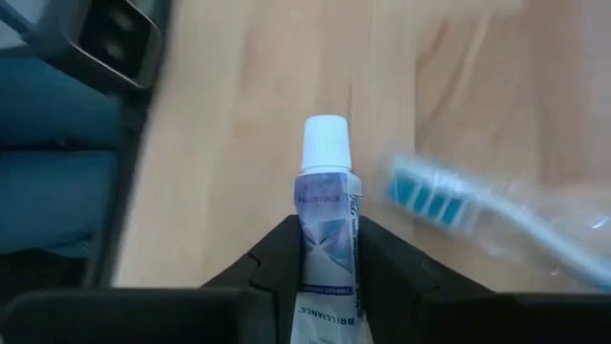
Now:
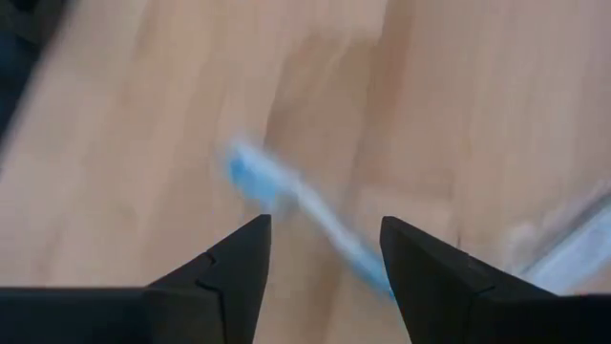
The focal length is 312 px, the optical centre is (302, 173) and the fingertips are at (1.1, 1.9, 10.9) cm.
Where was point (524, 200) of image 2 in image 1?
out of view
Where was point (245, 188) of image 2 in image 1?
[420, 205]
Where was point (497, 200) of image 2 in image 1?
out of view
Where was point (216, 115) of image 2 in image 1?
[349, 130]
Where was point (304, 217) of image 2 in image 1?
[503, 228]
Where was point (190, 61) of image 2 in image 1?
[303, 74]
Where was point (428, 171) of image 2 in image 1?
out of view
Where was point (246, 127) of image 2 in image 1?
[391, 144]
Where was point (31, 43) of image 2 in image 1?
[142, 92]
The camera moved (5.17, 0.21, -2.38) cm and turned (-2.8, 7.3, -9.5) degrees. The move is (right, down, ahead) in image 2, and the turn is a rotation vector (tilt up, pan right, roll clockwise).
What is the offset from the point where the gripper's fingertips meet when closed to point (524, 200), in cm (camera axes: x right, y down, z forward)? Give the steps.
Match in image 1: out of view, so can't triangulate
Estimated depth ≈ 13.6 cm
Right of the camera = (x − centre x) × depth ÷ focal length = (524 − 302) × 13.6 ÷ 312 = 9.7 cm
Down from the camera = (y − centre y) × depth ÷ focal length = (200 − 173) × 13.6 ÷ 312 = 1.2 cm
From the fingertips = (right, down, depth) − fingertips = (9.7, 1.2, 13.6) − (1.1, 1.9, 10.9) = (8.6, -0.7, 2.7) cm
Would closing now pinch that exact spot? no
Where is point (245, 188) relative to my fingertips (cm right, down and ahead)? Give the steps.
Match in image 1: (420, 205)
Lens distortion: small
With the camera's turn undone = (420, 205) rotated by (2.8, -7.3, 9.5) degrees = (371, 204)
Parallax in x = 371 − 245 = 126 px
Pixels from centre = 371 − 302 = 69 px
Depth = (focal length × move right − pixels from centre × move ahead) ÷ parallax = (312 × 5.17 − 69 × (-2.38)) ÷ 126 = (1613.04 − (-164.22)) ÷ 126 = 1777.26 ÷ 126 = 14.1 cm
Right of the camera = (x − centre x) × depth ÷ focal length = (245 − 302) × 14.1 ÷ 312 = -2.6 cm
Down from the camera = (y − centre y) × depth ÷ focal length = (188 − 173) × 14.1 ÷ 312 = 0.7 cm
From the fingertips = (right, down, depth) − fingertips = (-2.6, 0.7, 14.1) − (1.1, 1.9, 10.9) = (-3.7, -1.2, 3.2) cm
Would closing now pinch that exact spot? no
